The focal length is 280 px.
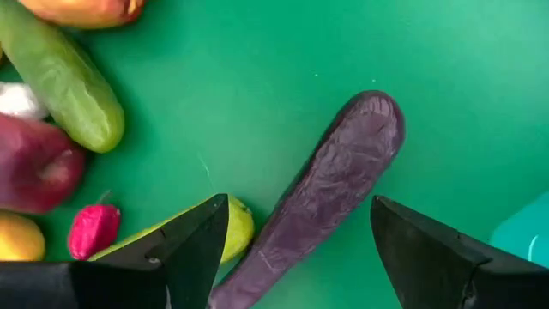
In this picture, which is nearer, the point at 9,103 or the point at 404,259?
the point at 404,259

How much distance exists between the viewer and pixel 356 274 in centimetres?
16.7

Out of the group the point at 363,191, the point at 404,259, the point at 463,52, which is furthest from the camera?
the point at 463,52

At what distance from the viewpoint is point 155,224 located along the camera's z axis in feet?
0.64

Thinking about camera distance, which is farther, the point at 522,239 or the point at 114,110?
the point at 114,110

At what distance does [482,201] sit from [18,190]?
276 millimetres

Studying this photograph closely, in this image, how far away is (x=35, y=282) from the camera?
3.6 cm

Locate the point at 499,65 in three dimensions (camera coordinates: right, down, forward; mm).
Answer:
(143, -58, 176)

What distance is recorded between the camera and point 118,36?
0.23 metres

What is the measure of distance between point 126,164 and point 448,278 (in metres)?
0.21

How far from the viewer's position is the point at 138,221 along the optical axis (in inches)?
7.73

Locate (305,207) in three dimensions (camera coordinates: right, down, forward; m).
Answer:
(0.016, 0.027, 0.150)

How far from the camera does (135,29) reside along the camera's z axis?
0.746 feet

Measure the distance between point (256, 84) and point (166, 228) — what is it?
0.477 feet

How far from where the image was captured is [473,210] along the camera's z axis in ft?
0.54

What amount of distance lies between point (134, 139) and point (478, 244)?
8.43 inches

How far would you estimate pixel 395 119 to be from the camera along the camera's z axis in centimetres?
14.3

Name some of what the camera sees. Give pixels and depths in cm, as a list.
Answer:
- eggplant (330,193): 14.8 cm
- small red fruit (93,230): 18.2 cm
- green mat (257,77): 20.0 cm
